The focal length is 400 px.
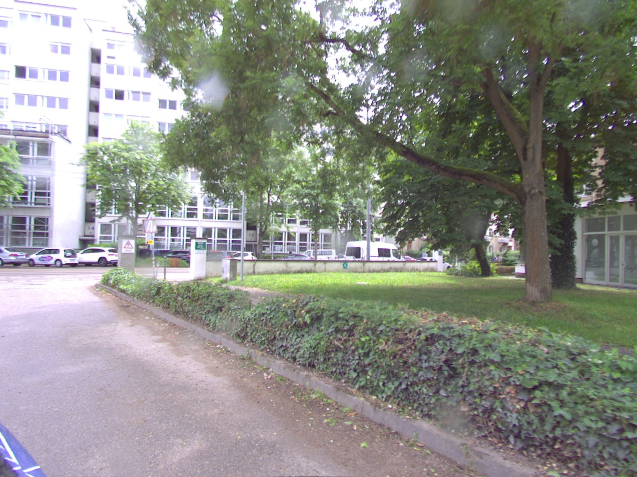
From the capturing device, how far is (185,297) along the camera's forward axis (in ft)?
24.2

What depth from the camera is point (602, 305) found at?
9093 mm

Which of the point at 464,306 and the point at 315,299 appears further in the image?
the point at 315,299

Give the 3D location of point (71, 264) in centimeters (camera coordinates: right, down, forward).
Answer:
(-1903, 193, 3040)

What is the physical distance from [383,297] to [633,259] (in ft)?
53.6

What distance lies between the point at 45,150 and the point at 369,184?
37798 millimetres

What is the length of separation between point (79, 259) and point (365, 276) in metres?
24.8

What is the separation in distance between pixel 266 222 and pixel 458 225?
36725mm

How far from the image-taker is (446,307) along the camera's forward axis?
339 inches

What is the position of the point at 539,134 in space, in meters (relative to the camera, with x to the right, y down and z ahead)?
(4.66, -2.13, 8.42)

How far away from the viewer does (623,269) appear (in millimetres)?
18172

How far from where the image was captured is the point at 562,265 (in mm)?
23813

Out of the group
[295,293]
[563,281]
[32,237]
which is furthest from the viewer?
[32,237]

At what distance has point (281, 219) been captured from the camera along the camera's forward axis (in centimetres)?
5439

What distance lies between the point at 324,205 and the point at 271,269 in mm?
9208

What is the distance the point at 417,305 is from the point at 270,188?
23.9ft

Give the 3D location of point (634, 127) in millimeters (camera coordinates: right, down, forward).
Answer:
(9729, -3338, 12304)

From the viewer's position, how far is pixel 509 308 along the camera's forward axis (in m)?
8.26

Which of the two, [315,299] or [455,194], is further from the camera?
[455,194]

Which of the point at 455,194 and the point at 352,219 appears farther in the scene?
the point at 352,219

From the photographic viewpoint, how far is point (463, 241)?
41.1ft

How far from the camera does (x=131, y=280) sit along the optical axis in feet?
39.8

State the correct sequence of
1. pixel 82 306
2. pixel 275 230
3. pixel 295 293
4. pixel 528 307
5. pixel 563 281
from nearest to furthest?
pixel 528 307, pixel 82 306, pixel 295 293, pixel 563 281, pixel 275 230
